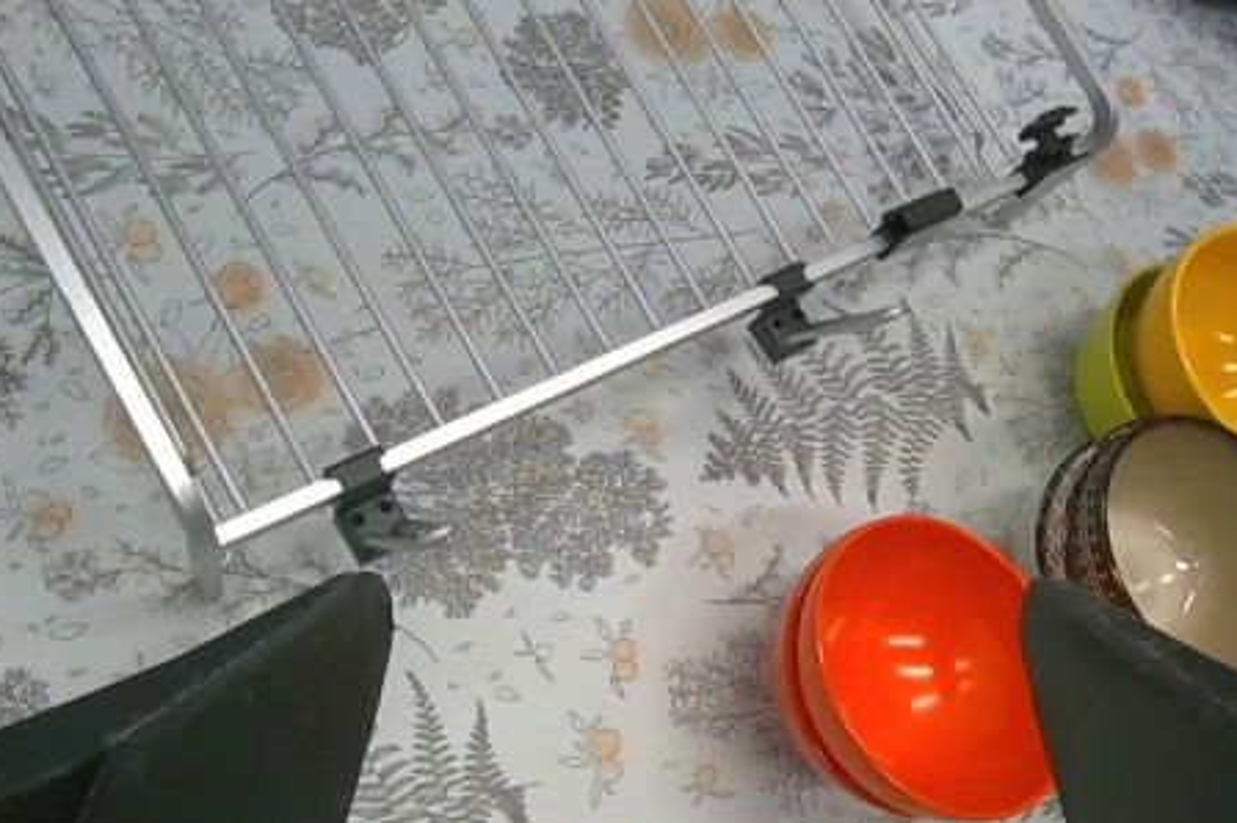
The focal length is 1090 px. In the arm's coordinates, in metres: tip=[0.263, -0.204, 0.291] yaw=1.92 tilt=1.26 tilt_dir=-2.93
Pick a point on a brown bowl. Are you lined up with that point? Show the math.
Brown bowl: pixel (1172, 520)
Spot straight below the gripper: (400, 766)
Offset right in the image ≈ 0.307 m
Offset up in the image ≈ 0.112 m
Image right, in the arm's axes = (cos(yaw), sin(yaw)) = (cos(1.92), sin(1.92)) = (-0.342, 0.940)
Image up, in the arm's axes = (-sin(yaw), cos(yaw)) = (-0.940, -0.342)
Move = offset right * image right + offset up * image up = 0.307 * (-0.342, 0.940) + 0.112 * (-0.940, -0.342) = (-0.210, 0.250) m
Goal = tip + move = (0.263, -0.204) + (-0.210, 0.250) = (0.053, 0.046) m
Length of the move = sqrt((-0.210)^2 + 0.250^2) = 0.326 m
Lined up (within 0.02 m)? 0.326 >= 0.02, so no
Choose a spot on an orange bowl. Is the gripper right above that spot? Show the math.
Orange bowl: pixel (909, 658)
Spot straight below the gripper: (400, 766)
Offset right in the image ≈ 0.185 m
Offset up in the image ≈ 0.046 m
Image right, in the arm's axes = (cos(yaw), sin(yaw)) = (cos(1.92), sin(1.92)) = (-0.342, 0.940)
Image up, in the arm's axes = (-sin(yaw), cos(yaw)) = (-0.940, -0.342)
Move = offset right * image right + offset up * image up = 0.185 * (-0.342, 0.940) + 0.046 * (-0.940, -0.342) = (-0.107, 0.158) m
Goal = tip + move = (0.263, -0.204) + (-0.107, 0.158) = (0.156, -0.046) m
Length of the move = sqrt((-0.107)^2 + 0.158^2) = 0.191 m
Lined up (within 0.02 m)? 0.191 >= 0.02, so no
